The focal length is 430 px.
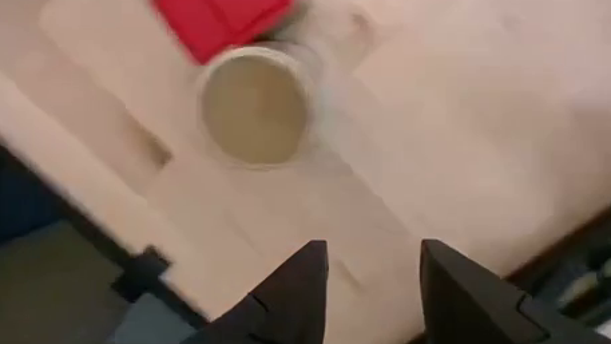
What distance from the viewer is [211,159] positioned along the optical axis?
13.10 inches

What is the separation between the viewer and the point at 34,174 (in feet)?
1.159

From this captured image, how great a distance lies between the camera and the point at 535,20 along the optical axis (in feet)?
0.904

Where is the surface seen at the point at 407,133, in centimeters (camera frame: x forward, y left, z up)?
(31.0, -7.4, 2.8)

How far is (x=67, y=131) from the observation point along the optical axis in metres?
0.338

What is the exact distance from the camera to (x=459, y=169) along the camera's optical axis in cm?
31.3

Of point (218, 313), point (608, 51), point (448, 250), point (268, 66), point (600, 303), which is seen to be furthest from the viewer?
point (218, 313)

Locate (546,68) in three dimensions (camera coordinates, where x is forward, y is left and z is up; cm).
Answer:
(28.4, -16.3, 7.0)

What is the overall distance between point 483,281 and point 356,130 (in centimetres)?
24.1

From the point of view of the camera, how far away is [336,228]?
34.1 cm

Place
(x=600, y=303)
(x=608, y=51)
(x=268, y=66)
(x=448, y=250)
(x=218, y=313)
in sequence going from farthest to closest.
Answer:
(x=218, y=313) → (x=600, y=303) → (x=608, y=51) → (x=268, y=66) → (x=448, y=250)

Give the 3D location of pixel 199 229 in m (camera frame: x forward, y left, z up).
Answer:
(0.355, 0.084, -0.047)

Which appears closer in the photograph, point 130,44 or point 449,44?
point 449,44

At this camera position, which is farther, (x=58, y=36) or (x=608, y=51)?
(x=58, y=36)

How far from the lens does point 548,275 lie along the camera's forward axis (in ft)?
1.037

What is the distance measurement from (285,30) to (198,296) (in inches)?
9.13

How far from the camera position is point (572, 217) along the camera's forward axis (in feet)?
1.034

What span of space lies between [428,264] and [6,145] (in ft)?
1.195

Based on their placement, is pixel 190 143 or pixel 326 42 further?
pixel 190 143

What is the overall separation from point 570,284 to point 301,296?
0.316m

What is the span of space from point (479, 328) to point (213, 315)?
0.346 metres

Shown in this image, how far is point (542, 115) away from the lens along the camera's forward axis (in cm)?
29.4

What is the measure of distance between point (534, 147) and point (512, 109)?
0.034m
